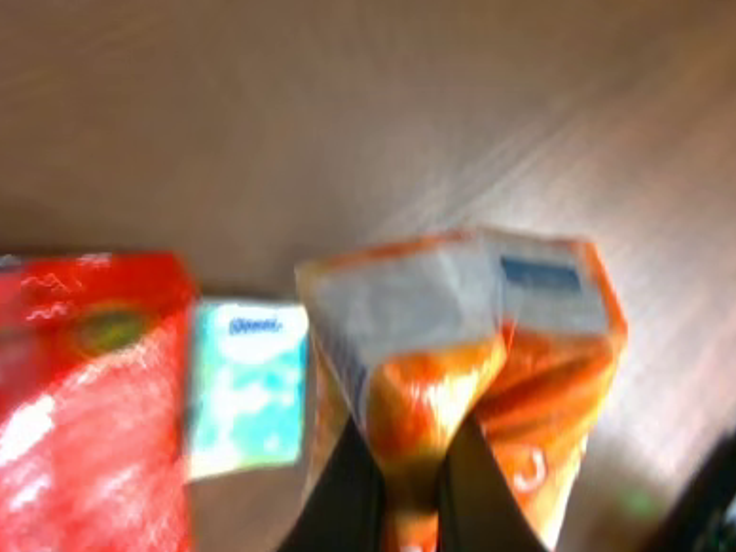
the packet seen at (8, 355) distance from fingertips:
21.2cm.
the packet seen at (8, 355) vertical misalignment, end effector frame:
Down: 7.8cm.
